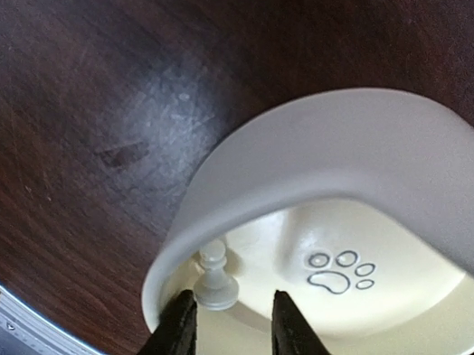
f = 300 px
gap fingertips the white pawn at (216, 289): 0.4 inches.
